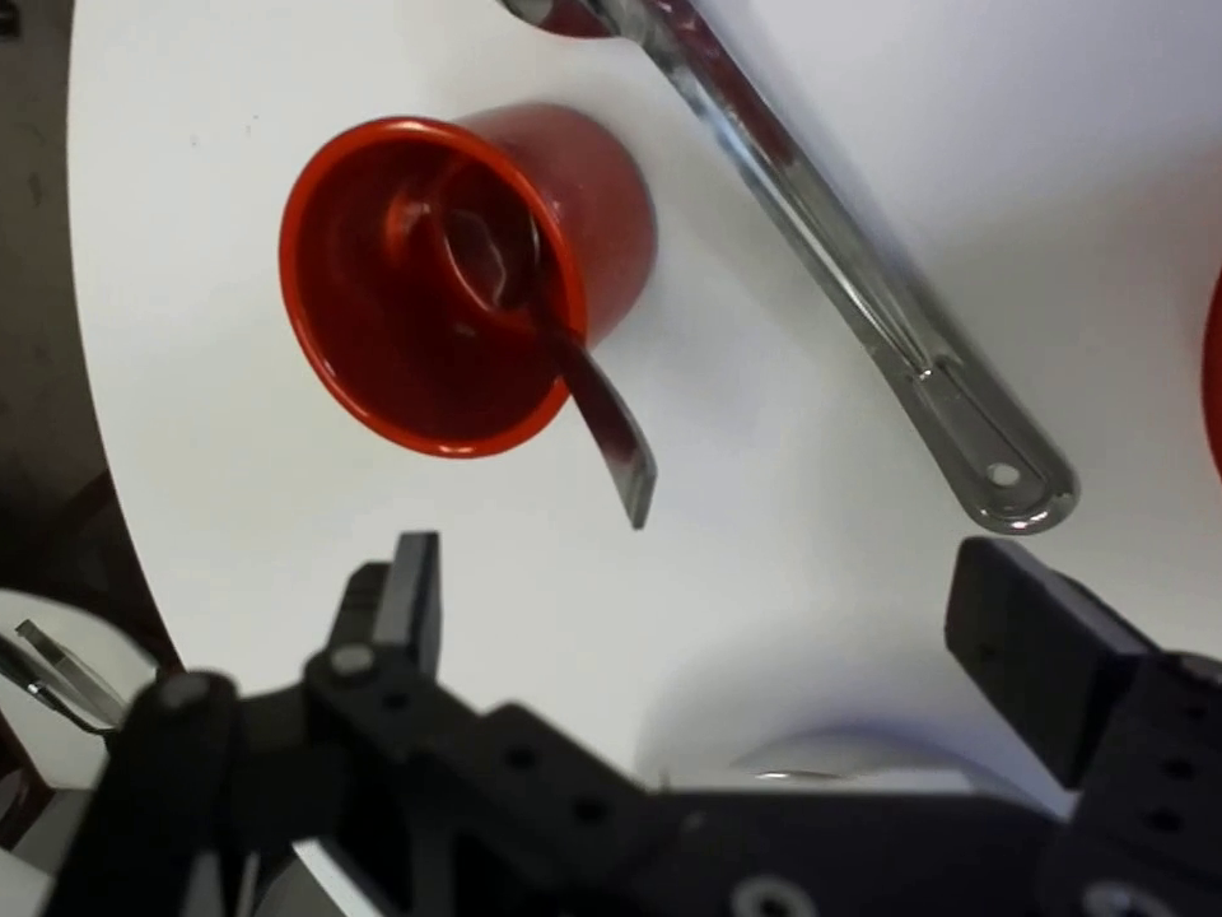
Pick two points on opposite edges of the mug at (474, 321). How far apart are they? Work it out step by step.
Real size ≈ 8.8 cm
Endpoints: (454, 122), (488, 455)
Size in the image = √((488 - 454)² + (455 - 122)²) = 335 px
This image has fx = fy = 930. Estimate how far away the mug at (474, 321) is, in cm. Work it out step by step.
Distance = focal length · real size / size in the image = 930 · 8.8 / 335 = 24.4 cm
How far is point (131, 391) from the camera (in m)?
0.436
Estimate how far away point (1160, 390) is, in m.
0.251
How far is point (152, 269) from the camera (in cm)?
39.7
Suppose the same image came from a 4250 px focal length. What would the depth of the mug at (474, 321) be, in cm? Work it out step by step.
Distance = focal length · real size / size in the image = 4250 · 8.8 / 335 = 111.6 cm
